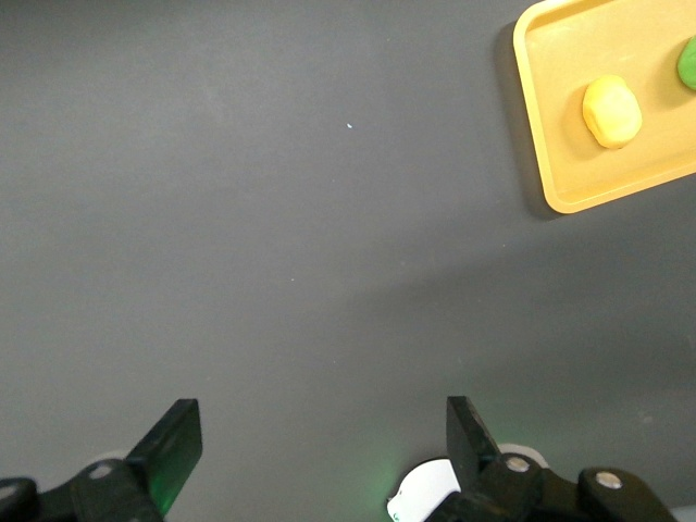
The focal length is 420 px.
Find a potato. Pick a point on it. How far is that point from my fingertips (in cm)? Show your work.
Where the fingertips would meet: pixel (324, 425), depth ≈ 16.4 cm
Potato: pixel (611, 110), depth ≈ 50.6 cm
Forward = object depth - fingertip depth = 50.6 - 16.4 = 34.2 cm
Right of the fingertips ≈ 32.6 cm
Down from the fingertips ≈ -25.1 cm
Distance = √(forward² + right² + down²) = √(34.2² + 32.6² + (-25.1)²) = 53.5 cm
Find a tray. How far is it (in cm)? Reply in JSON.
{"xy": [566, 196], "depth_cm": 58.2}
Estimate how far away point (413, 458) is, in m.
0.708
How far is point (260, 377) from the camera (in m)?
0.657
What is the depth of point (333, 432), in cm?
68.9
